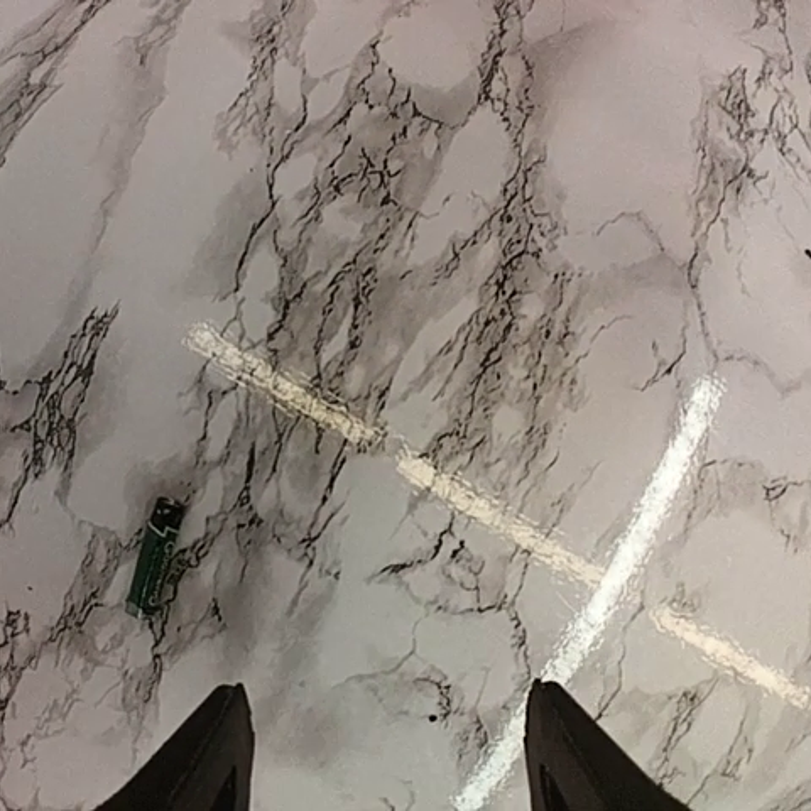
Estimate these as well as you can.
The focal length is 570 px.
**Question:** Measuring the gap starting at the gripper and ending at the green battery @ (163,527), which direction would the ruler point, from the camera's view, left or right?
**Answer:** Left.

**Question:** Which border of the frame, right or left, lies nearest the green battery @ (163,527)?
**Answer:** Left.

